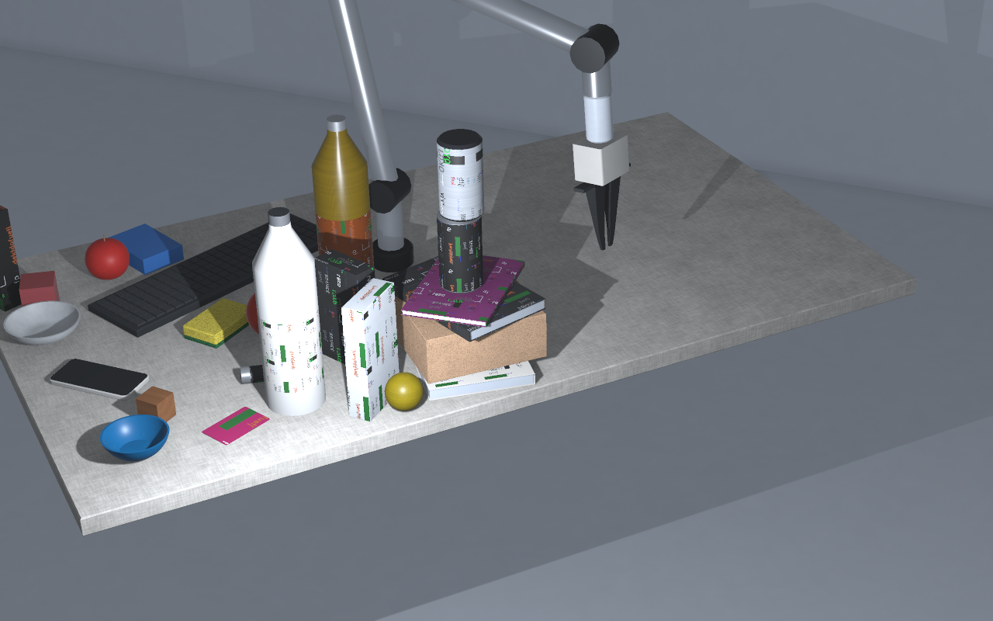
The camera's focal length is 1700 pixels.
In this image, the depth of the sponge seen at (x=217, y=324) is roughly 8.8 ft.
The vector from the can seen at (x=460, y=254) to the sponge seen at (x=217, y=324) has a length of 1.4 ft.
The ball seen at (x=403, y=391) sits 8.1 ft from the camera.
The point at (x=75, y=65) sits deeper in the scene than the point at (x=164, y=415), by 12.4 ft.
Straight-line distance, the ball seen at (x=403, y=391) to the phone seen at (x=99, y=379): 1.6 ft.
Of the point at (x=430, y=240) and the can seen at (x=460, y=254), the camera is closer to the can seen at (x=460, y=254).
